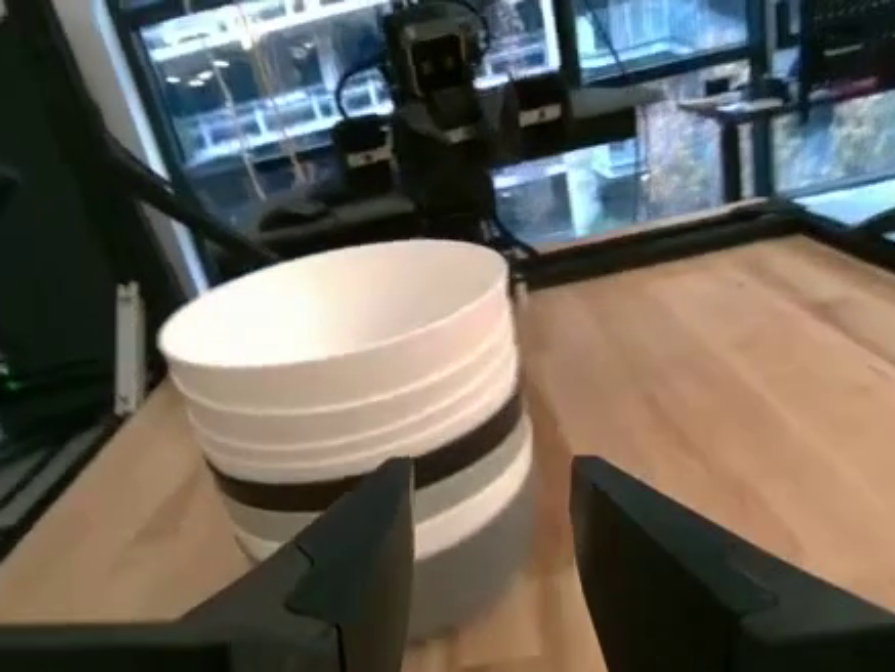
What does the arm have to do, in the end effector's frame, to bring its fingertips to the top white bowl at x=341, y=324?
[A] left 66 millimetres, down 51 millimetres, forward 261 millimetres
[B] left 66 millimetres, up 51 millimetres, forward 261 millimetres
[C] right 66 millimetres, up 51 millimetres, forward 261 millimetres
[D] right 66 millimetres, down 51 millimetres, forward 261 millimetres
A
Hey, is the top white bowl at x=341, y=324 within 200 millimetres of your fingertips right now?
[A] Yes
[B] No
B
